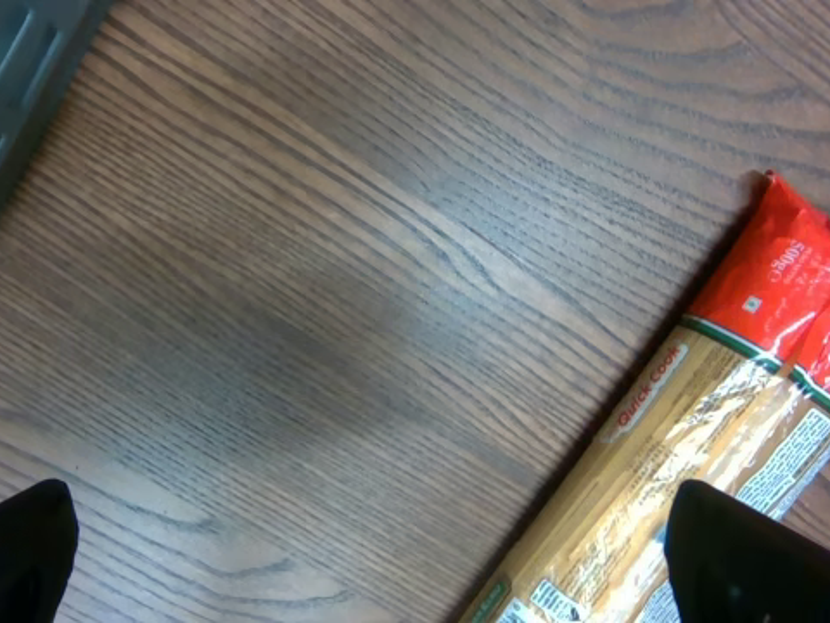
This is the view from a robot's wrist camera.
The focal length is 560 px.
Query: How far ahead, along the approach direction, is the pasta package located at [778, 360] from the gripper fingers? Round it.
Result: 12 centimetres.
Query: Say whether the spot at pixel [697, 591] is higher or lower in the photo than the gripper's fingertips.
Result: Lower.
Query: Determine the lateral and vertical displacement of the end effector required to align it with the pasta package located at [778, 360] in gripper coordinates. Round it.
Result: 16 centimetres right, 4 centimetres down.
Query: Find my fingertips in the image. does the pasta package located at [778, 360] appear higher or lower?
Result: Higher.
